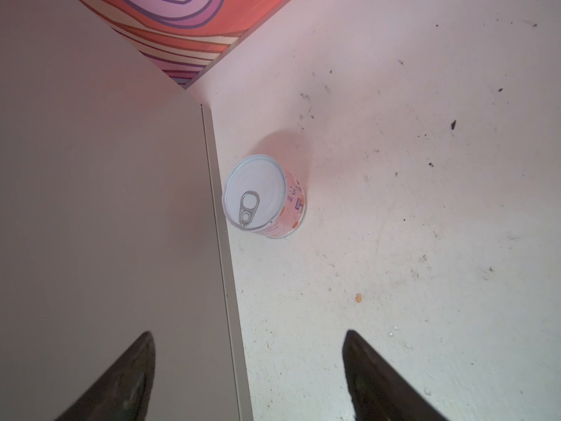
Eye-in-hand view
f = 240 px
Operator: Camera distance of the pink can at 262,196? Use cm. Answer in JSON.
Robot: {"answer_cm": 23.4}
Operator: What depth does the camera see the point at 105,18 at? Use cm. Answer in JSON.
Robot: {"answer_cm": 32.4}
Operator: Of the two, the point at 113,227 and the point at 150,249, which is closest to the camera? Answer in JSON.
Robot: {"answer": "point at 113,227"}
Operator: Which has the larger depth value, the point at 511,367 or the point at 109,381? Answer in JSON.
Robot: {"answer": "point at 511,367"}
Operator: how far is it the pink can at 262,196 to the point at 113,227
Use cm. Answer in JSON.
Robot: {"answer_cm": 13.4}
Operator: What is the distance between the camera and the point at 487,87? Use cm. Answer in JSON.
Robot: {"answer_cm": 23.2}
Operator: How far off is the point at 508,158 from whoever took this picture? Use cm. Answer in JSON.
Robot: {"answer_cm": 21.7}
